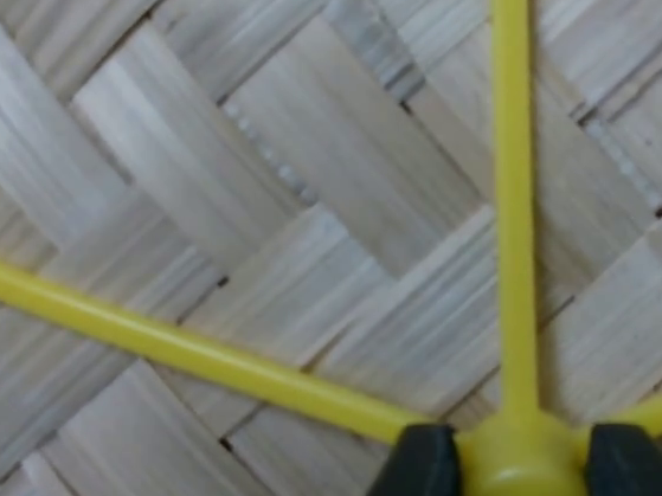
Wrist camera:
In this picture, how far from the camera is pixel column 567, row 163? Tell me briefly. Pixel column 567, row 163 sits about 4.7 inches away.
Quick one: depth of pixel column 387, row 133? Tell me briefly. About 4.8 inches.
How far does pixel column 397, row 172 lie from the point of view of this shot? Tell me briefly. Its depth is about 4.8 inches.
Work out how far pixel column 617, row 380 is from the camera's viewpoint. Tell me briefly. 4.7 inches.
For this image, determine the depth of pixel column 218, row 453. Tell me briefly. It's roughly 5.1 inches from the lens.
